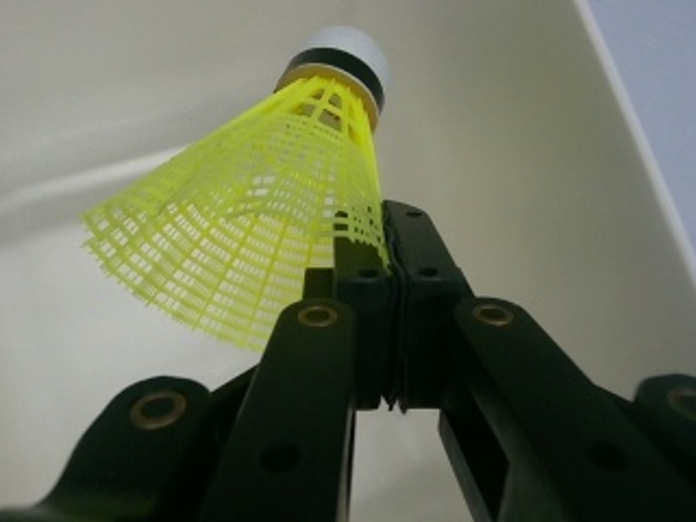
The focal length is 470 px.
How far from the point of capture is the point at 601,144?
25.7 cm

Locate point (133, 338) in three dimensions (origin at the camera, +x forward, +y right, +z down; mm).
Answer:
(195, -89, 32)

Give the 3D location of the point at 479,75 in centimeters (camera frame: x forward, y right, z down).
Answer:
(25.0, 7.0, -9.9)

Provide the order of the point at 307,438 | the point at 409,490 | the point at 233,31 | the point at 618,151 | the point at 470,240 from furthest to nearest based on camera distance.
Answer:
the point at 618,151 > the point at 470,240 > the point at 409,490 > the point at 233,31 > the point at 307,438

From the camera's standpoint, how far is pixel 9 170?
19.3cm

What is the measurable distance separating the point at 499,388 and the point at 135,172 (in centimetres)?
19.0

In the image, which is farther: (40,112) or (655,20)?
(655,20)

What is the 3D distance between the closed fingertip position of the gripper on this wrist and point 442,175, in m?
0.142

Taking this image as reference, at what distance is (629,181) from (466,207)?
98mm

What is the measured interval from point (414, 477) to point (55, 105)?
21.7cm

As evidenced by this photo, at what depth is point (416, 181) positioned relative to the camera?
9.21 inches

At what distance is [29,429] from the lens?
0.601 feet

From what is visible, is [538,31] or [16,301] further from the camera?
[538,31]

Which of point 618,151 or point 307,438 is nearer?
point 307,438

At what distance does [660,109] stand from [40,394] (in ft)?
1.119

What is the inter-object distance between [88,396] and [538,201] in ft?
0.748

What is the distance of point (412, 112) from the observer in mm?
239

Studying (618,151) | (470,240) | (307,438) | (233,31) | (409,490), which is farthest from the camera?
(618,151)

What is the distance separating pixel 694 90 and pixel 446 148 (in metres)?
0.162

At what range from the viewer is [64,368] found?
0.619 feet

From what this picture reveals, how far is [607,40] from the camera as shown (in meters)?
0.269

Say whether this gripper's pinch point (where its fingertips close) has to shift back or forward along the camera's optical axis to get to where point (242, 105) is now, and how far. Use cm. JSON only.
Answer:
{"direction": "forward", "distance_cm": 10.8}

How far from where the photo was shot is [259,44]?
0.198 meters

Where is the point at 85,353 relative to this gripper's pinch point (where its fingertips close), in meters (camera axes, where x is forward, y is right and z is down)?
(0.083, -0.111, 0.042)

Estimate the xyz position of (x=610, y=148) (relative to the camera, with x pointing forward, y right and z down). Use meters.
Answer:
(0.258, 0.143, -0.061)

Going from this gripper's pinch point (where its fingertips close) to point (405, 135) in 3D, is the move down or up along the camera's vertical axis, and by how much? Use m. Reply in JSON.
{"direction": "up", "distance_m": 0.058}

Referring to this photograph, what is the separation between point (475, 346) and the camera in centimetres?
7.0
